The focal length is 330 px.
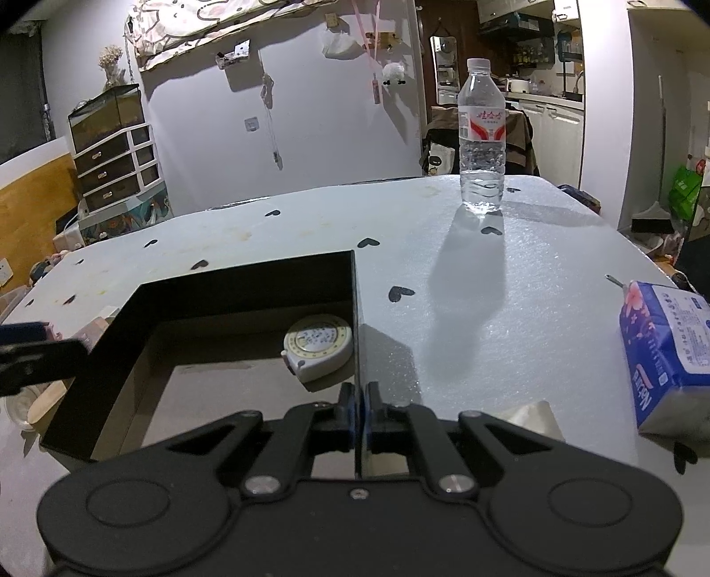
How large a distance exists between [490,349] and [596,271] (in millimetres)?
187

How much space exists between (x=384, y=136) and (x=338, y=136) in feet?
0.584

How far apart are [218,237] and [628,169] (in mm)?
1751

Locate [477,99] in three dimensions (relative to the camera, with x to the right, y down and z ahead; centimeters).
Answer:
(15.0, -27.1, 35.2)

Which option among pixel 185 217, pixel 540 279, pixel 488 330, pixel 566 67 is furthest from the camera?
pixel 566 67

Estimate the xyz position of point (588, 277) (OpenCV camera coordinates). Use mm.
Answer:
(240, -32, 292)

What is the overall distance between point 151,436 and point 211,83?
1326 mm

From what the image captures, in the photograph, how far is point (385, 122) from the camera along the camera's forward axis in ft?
3.718

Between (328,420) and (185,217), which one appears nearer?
(328,420)

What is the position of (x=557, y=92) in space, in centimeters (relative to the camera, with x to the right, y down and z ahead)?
(166.5, -183.8, 201.0)

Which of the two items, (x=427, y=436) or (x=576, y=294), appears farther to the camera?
(x=576, y=294)

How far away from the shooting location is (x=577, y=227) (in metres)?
0.384

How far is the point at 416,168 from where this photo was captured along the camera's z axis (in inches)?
49.11

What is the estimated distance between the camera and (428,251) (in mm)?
363

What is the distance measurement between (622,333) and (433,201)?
1.146ft

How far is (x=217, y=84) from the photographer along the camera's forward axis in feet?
3.248

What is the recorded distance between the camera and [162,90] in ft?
3.139

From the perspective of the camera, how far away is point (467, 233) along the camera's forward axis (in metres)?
0.392

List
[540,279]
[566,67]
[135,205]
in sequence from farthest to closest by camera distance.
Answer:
[566,67] > [135,205] > [540,279]

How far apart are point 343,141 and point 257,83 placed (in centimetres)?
42.6

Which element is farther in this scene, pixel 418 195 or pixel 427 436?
pixel 418 195

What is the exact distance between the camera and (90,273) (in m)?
0.478

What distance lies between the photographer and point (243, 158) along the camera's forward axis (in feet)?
3.905
